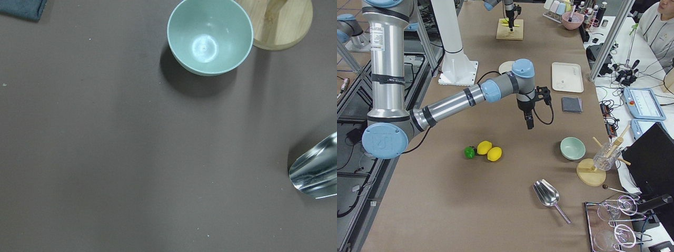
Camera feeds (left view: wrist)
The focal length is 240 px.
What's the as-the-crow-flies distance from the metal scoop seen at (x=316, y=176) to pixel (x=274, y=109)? about 12.4 cm
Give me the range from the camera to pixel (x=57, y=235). about 37.3 cm
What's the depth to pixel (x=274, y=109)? about 41.4 cm
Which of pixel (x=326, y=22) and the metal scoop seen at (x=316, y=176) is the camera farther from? pixel (x=326, y=22)
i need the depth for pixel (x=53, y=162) about 38.9 cm
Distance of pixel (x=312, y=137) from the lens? about 40.8 cm
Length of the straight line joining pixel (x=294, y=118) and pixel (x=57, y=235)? about 42.6 cm
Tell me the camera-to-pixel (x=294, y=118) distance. about 41.2 cm
